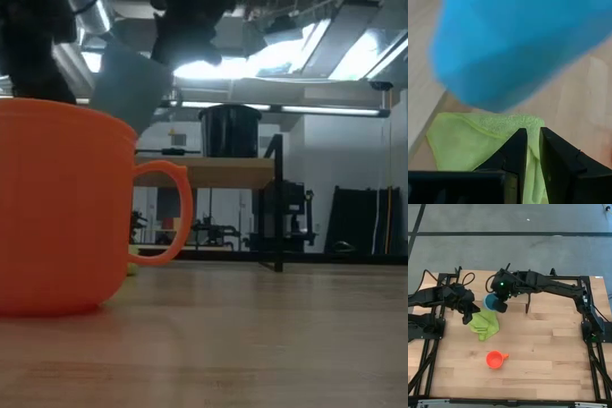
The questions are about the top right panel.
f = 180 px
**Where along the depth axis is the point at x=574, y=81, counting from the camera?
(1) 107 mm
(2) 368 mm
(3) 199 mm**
(2) 368 mm

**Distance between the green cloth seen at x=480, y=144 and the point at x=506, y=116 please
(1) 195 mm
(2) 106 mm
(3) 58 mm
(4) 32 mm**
(3) 58 mm

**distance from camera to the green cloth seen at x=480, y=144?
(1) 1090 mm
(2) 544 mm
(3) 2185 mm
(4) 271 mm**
(4) 271 mm

